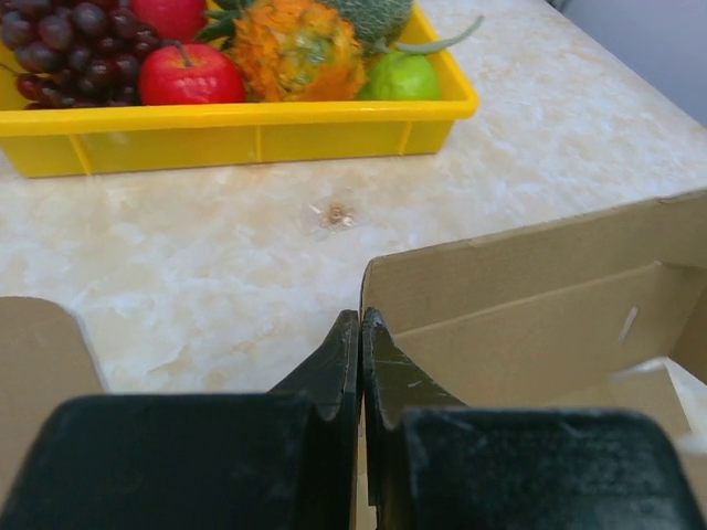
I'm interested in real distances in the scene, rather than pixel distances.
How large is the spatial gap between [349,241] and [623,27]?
60.2 centimetres

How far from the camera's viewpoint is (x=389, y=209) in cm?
35.9

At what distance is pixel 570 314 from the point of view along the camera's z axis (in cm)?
22.2

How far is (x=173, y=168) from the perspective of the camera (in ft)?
1.119

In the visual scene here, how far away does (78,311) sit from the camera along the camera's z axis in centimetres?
26.6

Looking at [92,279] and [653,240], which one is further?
[92,279]

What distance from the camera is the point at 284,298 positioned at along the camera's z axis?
29.5 cm

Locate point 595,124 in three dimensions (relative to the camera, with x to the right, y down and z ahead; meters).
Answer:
(0.271, -0.162, 0.490)

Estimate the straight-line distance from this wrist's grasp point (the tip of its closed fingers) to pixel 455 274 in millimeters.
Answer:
46

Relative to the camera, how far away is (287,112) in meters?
0.310

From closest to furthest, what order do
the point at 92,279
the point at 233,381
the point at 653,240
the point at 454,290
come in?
the point at 454,290, the point at 653,240, the point at 233,381, the point at 92,279

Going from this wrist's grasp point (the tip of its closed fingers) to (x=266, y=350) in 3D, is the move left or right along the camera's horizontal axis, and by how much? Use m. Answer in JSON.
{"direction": "left", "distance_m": 0.059}

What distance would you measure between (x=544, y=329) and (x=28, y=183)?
362 millimetres

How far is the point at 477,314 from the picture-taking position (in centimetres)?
19.1

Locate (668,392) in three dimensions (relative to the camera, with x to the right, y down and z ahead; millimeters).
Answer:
(214, 88, 294)

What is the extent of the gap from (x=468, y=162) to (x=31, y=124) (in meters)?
0.341

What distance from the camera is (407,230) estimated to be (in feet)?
1.145

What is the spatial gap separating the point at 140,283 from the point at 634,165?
486 mm

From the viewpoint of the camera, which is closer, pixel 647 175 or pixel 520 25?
pixel 647 175

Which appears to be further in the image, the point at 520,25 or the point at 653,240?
the point at 520,25

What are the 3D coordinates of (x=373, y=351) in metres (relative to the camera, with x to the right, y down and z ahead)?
(0.004, 0.020, 0.103)

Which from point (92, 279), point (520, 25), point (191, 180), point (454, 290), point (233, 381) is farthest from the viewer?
point (520, 25)

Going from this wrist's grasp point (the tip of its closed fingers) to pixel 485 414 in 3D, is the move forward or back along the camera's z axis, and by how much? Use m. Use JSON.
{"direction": "back", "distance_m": 0.116}

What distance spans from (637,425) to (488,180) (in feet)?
1.287

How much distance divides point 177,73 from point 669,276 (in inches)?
13.43

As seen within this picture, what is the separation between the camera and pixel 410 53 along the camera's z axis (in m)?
0.367

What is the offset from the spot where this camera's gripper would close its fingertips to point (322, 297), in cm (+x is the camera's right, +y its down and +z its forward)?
(-2.7, 0.3, 15.2)
